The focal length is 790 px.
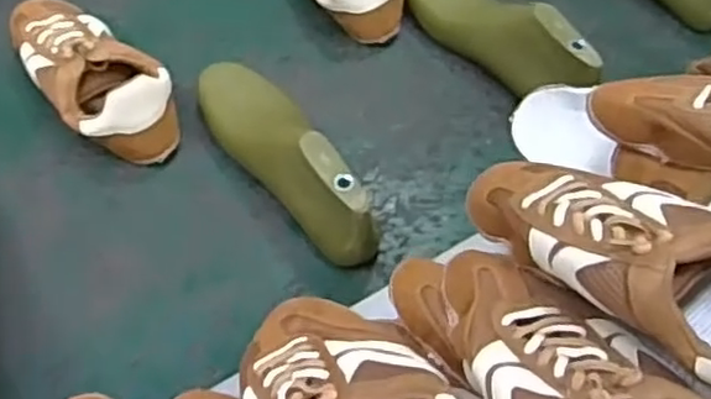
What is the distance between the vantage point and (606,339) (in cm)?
46.8

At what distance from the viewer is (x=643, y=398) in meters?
0.415

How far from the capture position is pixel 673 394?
41.3 centimetres

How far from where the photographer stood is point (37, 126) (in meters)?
0.765

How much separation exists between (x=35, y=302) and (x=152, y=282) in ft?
0.328

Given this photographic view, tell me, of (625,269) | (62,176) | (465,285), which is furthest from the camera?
(62,176)

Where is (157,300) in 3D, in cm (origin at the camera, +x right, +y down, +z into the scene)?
(-17.0, 8.7, 66.8)

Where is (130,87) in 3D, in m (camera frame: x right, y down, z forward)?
(-0.203, -0.101, 0.712)

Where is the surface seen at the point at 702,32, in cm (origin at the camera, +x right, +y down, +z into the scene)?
(37.7, -18.0, 89.5)

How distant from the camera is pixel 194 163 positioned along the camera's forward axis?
2.483ft

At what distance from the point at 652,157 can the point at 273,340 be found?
284 millimetres

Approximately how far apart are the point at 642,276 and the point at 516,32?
0.408 meters

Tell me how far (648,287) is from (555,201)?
0.277 ft

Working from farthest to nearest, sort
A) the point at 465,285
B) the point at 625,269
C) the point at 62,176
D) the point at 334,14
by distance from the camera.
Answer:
the point at 334,14
the point at 62,176
the point at 465,285
the point at 625,269

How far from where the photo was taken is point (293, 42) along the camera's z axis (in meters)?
0.855

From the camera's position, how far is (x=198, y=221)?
71.9 centimetres

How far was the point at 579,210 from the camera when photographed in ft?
1.568

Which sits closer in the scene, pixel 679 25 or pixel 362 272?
pixel 362 272

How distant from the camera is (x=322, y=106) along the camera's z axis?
80.4 cm

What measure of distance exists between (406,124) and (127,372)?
35.9 centimetres

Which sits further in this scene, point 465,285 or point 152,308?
point 152,308

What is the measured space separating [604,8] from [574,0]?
0.108 feet

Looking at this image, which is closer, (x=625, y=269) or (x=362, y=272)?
(x=625, y=269)
